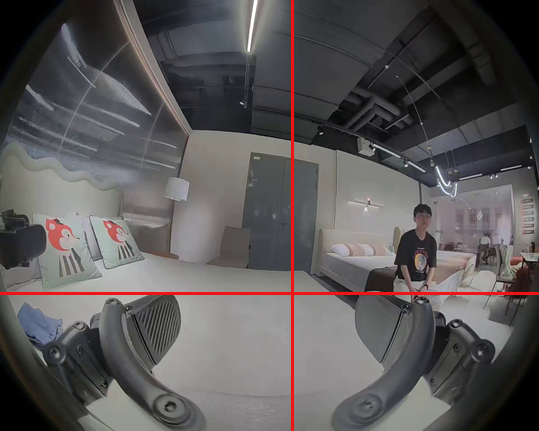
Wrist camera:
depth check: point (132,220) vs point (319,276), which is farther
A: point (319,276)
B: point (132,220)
A: point (319,276)
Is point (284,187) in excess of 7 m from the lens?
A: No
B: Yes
A: No
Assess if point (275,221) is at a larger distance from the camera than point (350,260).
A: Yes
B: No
A: Yes
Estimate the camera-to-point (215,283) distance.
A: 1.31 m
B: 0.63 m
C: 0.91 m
C: 0.91 m
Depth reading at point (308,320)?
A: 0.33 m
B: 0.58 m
B: 0.58 m
